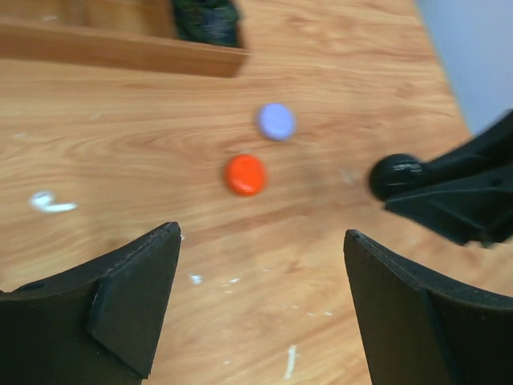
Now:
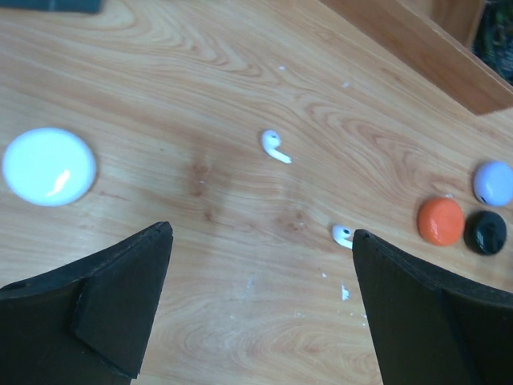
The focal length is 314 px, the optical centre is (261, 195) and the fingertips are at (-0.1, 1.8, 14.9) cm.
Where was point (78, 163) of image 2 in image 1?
out of view
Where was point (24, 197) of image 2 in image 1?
out of view
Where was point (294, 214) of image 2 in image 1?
[108, 244]
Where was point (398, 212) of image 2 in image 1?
[205, 188]
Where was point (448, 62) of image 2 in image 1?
[168, 54]
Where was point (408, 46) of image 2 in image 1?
[129, 58]
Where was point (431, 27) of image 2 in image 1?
[126, 39]
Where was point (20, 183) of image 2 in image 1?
out of view
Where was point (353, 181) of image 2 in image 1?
[149, 188]
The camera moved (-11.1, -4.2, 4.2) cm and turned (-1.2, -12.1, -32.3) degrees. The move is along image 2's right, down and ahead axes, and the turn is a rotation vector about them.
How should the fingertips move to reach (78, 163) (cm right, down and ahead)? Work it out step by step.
Match in image 1: out of view, so can't triangulate
Depth by eye ≈ 19.8 cm
Right of the camera ≈ -11.7 cm
Down from the camera ≈ -2.0 cm
Offset = (right, down, depth) - fingertips = (-11.7, -2.0, 19.8) - (-0.1, 1.8, 14.9) = (-11.6, -3.8, 4.9) cm
Is that point where the fingertips would close? no
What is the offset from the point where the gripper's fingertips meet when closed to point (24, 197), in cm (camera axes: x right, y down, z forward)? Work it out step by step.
Match in image 1: out of view, so can't triangulate
Depth by eye ≈ 19.0 cm
Right of the camera ≈ -14.6 cm
Down from the camera ≈ 0.1 cm
Offset = (right, down, depth) - fingertips = (-14.6, 0.1, 19.0) - (-0.1, 1.8, 14.9) = (-14.5, -1.7, 4.1) cm
Is that point where the fingertips would close? no
